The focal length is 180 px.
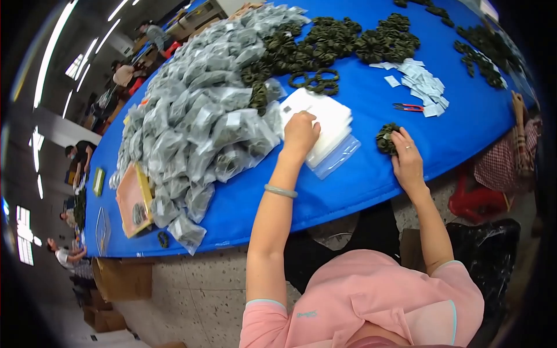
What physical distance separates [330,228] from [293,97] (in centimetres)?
85.6

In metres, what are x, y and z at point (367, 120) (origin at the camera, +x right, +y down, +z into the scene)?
(0.237, -0.147, 0.408)

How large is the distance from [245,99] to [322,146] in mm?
248

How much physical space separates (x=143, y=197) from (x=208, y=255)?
106.1 cm

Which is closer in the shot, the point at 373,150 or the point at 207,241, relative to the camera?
the point at 373,150

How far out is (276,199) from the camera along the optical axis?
1.111ft

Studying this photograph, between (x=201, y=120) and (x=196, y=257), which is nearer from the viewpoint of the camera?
(x=201, y=120)

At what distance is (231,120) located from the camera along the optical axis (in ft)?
1.349

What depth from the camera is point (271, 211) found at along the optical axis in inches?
13.06

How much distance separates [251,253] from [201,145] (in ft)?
0.953

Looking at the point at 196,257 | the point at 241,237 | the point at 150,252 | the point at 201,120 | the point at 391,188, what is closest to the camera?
the point at 391,188

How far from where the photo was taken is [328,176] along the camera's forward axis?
413 mm

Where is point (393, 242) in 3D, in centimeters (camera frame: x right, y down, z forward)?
(39.2, 22.5, 47.8)

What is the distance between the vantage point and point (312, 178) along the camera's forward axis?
422 millimetres

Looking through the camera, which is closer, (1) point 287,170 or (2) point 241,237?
(1) point 287,170

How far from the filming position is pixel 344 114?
0.433 meters

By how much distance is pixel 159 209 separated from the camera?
0.475m

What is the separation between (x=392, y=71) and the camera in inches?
16.67

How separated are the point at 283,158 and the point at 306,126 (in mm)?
85

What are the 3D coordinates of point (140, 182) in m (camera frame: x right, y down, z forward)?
(-0.512, 0.023, 0.521)

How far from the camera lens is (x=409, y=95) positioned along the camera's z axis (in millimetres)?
384

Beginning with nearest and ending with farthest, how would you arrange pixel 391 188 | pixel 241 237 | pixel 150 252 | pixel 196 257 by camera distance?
pixel 391 188
pixel 241 237
pixel 150 252
pixel 196 257

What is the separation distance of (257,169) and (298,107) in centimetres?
21.7
